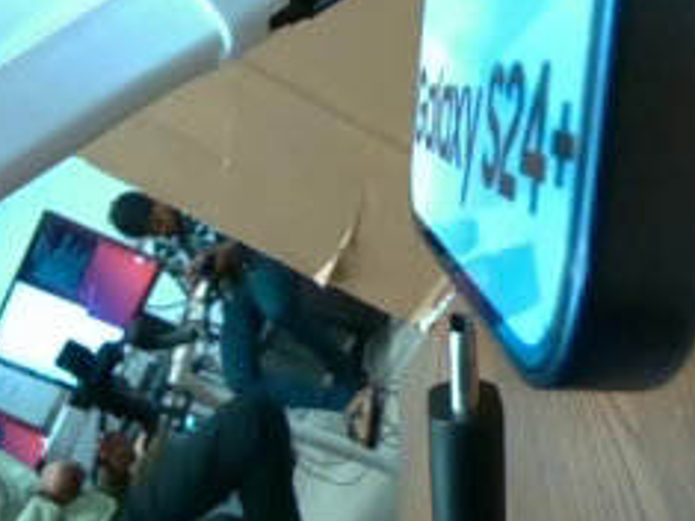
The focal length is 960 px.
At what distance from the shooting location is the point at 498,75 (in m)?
0.069

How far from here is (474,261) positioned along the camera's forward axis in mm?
75

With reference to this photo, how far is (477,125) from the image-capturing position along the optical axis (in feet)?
0.249

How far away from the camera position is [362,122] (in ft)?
2.718

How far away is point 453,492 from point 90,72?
6.79 inches

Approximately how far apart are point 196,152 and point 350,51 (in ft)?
0.513

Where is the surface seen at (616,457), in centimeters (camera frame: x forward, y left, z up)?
(51.0, -14.7, -10.8)

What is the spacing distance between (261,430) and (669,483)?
189.0 cm

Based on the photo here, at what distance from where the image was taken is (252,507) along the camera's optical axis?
2217 millimetres

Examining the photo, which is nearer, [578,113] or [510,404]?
[578,113]

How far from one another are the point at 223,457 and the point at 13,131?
2083 millimetres

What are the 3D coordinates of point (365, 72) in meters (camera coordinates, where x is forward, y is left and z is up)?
(0.809, -0.018, 0.157)

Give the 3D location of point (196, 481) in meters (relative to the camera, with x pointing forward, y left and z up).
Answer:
(2.245, 0.329, -0.497)

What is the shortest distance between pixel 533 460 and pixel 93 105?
1.427ft

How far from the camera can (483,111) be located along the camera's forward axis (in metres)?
0.075

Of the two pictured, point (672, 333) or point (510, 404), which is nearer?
point (672, 333)

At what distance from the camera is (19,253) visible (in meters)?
3.337

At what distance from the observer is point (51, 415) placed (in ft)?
10.213

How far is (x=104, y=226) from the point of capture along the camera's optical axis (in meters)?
3.310

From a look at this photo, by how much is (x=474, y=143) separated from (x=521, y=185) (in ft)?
0.056
